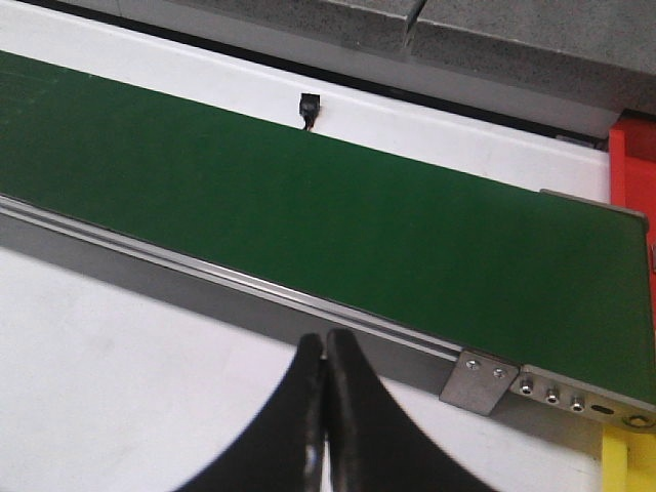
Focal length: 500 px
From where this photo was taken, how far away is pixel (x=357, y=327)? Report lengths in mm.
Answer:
Roughly 313 millimetres.
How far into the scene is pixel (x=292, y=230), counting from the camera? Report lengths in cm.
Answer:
I'd estimate 34.5 centimetres.
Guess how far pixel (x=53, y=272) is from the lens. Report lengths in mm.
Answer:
396 millimetres.
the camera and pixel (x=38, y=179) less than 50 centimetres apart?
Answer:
Yes.
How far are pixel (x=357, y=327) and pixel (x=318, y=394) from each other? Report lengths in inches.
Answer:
Roughly 9.1 inches in a straight line.
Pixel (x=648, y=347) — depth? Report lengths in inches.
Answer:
Close to 11.8 inches.
